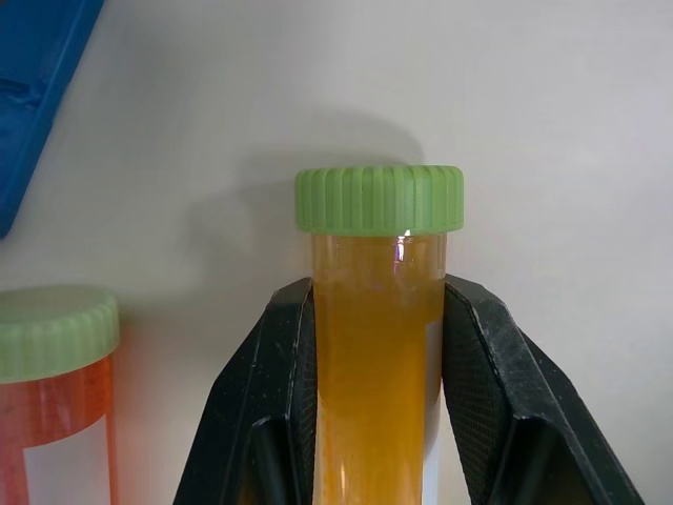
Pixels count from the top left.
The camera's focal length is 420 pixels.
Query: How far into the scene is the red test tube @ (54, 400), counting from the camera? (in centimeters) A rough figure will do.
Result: roughly 10 centimeters
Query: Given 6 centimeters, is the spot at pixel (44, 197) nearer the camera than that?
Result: no
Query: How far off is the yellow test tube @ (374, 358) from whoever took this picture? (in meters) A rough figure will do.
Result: roughly 0.09 meters
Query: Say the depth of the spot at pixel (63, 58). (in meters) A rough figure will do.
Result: roughly 0.11 meters
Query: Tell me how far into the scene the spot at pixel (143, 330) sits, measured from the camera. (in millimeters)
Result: roughly 118 millimeters
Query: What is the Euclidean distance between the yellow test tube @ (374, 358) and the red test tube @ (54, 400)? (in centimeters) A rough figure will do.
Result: roughly 8 centimeters
